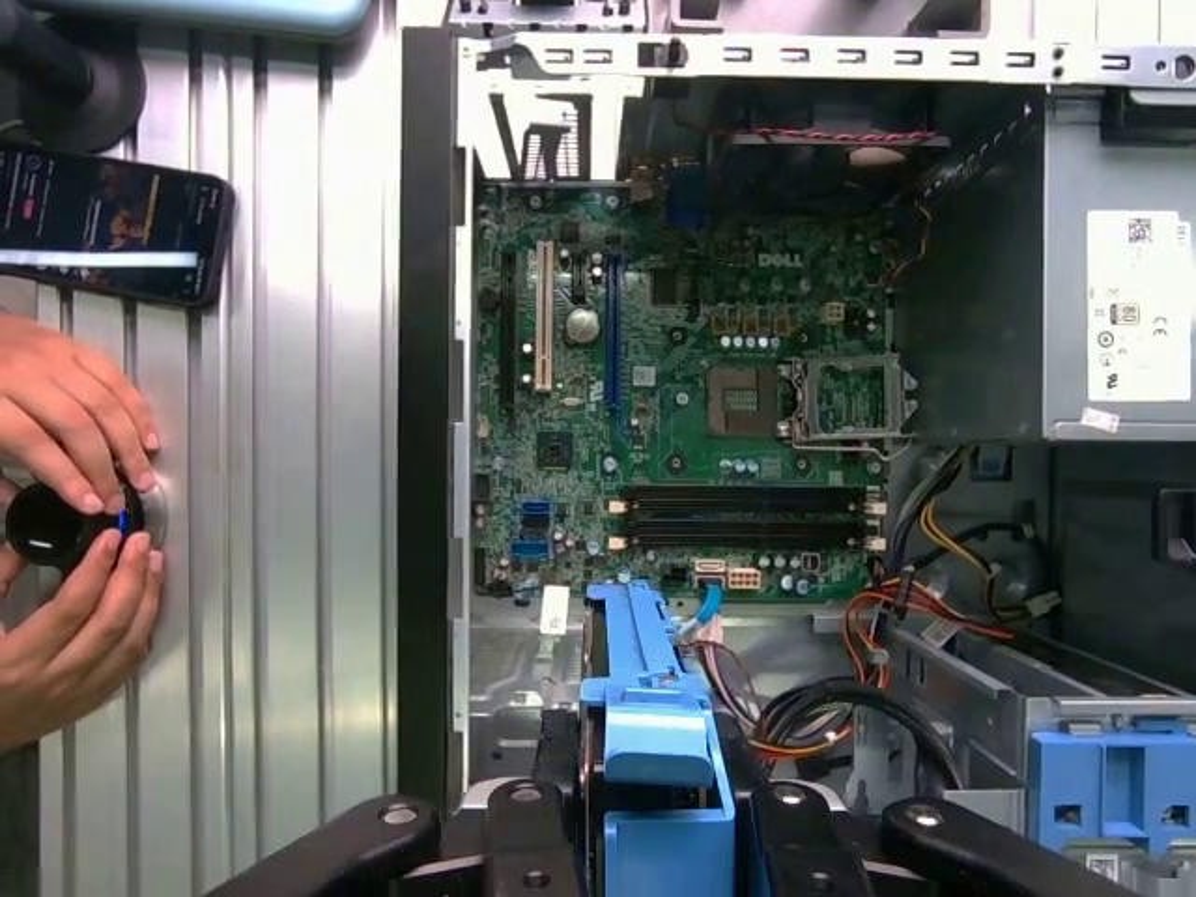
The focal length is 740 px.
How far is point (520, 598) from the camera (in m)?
0.440
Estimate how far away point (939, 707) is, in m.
0.370
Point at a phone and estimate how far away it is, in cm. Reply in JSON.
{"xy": [88, 223], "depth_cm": 44.0}
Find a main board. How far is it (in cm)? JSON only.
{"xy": [686, 391], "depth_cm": 43.8}
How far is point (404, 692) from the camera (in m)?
0.280
